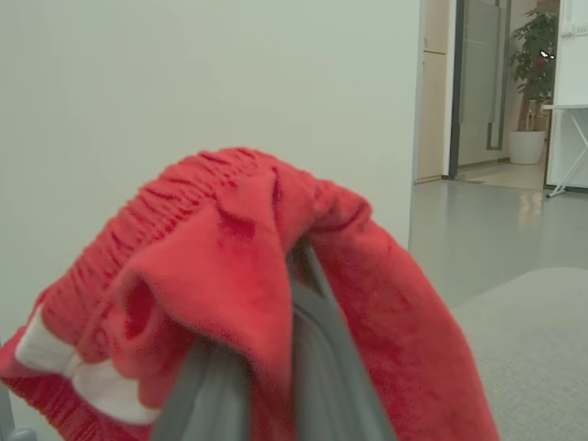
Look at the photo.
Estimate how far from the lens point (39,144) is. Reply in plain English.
In this image, the depth of point (39,144) is roughly 537 millimeters.
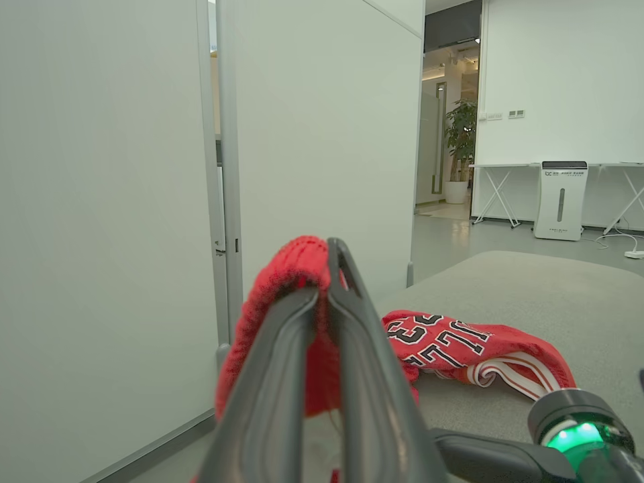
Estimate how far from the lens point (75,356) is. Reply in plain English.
In this image, the depth of point (75,356) is roughly 579 millimeters.
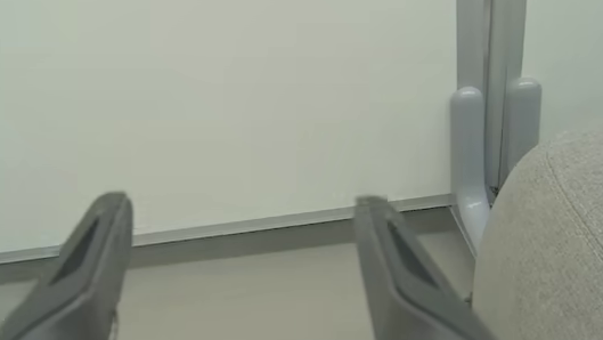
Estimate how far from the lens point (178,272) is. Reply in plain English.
In this image, the depth of point (178,272) is roughly 852 millimeters.
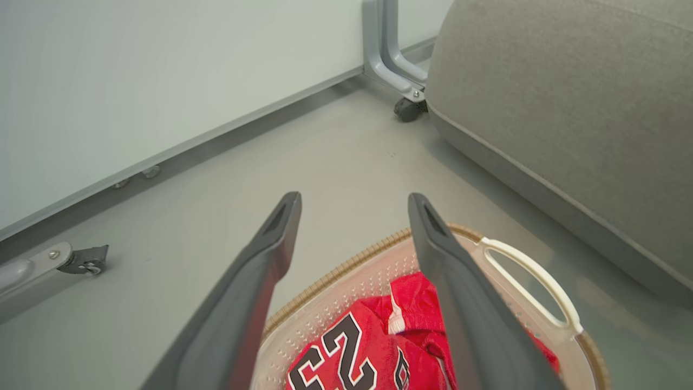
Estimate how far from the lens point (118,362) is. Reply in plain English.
In this image, the depth of point (118,362) is roughly 364 millimeters.
